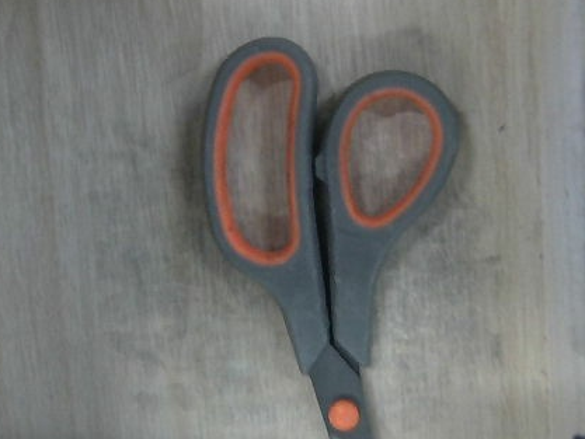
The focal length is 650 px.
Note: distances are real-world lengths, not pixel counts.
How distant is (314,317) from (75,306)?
0.08 m

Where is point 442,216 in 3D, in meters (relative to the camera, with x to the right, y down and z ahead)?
(0.047, -0.001, 0.204)

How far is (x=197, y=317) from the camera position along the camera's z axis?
0.700 ft

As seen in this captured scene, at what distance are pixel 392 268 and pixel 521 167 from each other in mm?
51

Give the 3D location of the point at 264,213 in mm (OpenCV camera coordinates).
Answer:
(-9, -2, 208)

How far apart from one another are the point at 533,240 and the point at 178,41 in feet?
0.41

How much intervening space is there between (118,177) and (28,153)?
0.03 meters

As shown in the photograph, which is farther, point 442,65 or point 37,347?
point 37,347

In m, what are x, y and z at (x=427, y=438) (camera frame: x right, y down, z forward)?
(0.045, 0.073, 0.214)

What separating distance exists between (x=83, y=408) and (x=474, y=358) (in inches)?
5.12

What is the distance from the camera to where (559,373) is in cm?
20.6

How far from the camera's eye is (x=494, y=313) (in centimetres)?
20.7

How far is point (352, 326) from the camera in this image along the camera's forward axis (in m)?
0.21

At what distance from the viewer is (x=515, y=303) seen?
205 mm

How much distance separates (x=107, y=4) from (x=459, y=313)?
146 mm

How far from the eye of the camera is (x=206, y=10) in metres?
0.20

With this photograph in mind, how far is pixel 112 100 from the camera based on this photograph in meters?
0.20

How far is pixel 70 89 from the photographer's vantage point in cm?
20.5

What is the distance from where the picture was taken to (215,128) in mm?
200
